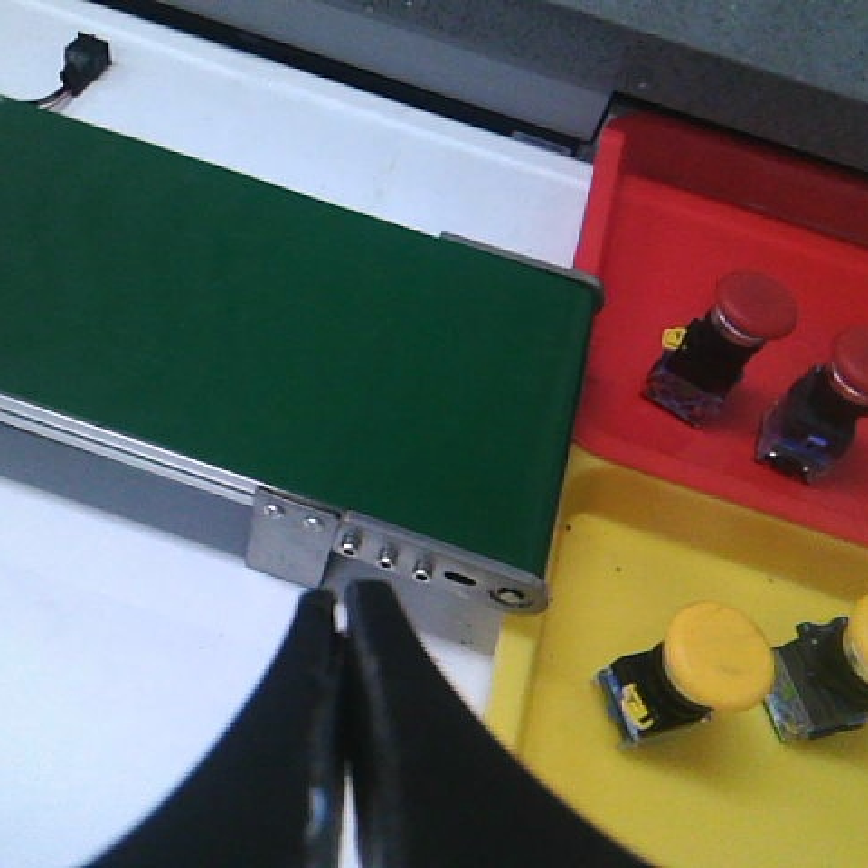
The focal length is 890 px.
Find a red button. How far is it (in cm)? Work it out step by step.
Position in the image: (754, 302)
Edges: (717, 305), (796, 305)
Size in pixels = 796 - 717 = 79 px
True size ≈ 3.7 cm
Depth = focal length * true size / size in pixels = 890 * 3.7 / 79 = 41.7 cm
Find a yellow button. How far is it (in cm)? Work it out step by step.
Position in the image: (718, 659)
Edges: (664, 656), (771, 656)
Size in pixels = 771 - 664 = 107 px
True size ≈ 3.8 cm
Depth = focal length * true size / size in pixels = 890 * 3.8 / 107 = 31.6 cm
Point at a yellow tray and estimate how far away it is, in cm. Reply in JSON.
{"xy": [718, 794], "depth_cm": 35.4}
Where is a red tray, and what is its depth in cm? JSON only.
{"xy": [691, 203], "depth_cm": 54.0}
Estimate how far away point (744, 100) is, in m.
0.48
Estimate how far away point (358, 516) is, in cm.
32.2
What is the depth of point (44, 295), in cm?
35.9
